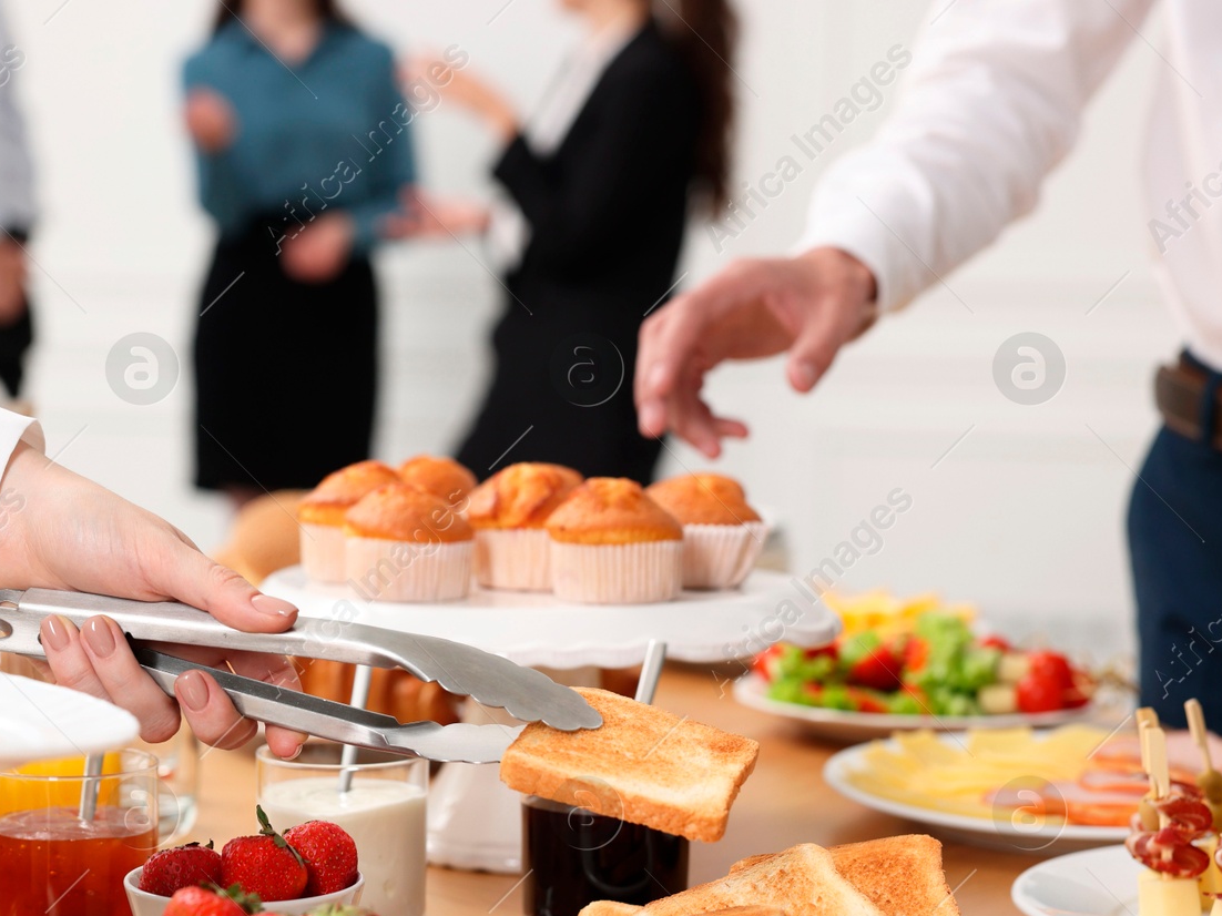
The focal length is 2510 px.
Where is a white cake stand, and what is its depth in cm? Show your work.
Pixel: (559, 648)
Opposite edges: (356, 701), (825, 606)
Size in the image = sqrt((825 - 356)**2 + (701 - 606)**2) = 479 px
Physical size ~ 23.2 cm
Depth = focal length * physical size / size in the image = 2510 * 23.2 / 479 = 121.6 cm
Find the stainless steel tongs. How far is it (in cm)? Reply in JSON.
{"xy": [307, 642], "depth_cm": 101.6}
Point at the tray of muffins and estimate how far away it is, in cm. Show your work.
Pixel: (547, 562)
Opposite edges: (302, 541), (834, 616)
Size in the image = sqrt((834 - 302)**2 + (616 - 541)**2) = 537 px
Physical size ~ 27.2 cm
Depth = focal length * physical size / size in the image = 2510 * 27.2 / 537 = 127.1 cm
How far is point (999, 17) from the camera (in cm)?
156.7
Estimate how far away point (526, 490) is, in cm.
133.0
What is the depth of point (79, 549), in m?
1.131
